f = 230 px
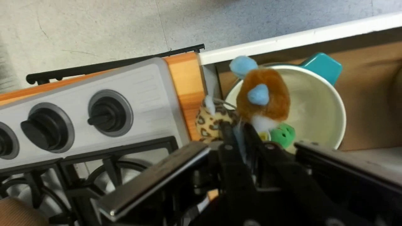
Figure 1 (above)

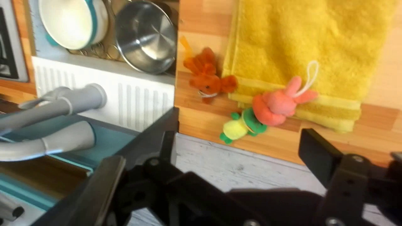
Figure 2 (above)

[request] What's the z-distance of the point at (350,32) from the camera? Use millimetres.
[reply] 274 mm from the camera.
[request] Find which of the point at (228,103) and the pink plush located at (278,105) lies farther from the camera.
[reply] The point at (228,103) lies farther out.
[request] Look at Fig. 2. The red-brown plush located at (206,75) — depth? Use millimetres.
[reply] It's about 336 mm away.
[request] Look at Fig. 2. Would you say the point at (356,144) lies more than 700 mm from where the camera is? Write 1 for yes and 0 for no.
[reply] 0
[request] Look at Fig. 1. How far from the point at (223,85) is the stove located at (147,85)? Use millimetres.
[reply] They're about 115 mm apart.
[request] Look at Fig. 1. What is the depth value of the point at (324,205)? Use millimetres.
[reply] Somewhere near 75 mm.
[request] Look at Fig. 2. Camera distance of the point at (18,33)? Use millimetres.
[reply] The depth is 472 mm.
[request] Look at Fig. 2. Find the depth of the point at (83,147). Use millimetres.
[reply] Around 325 mm.
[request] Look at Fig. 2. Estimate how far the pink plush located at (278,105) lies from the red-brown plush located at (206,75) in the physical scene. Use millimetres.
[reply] The distance is about 110 mm.
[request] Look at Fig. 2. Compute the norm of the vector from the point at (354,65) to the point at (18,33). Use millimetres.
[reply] ~601 mm
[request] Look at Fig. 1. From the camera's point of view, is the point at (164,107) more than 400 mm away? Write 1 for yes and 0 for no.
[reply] 0
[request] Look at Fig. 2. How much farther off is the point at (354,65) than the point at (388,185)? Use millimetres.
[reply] 184 mm, approximately.
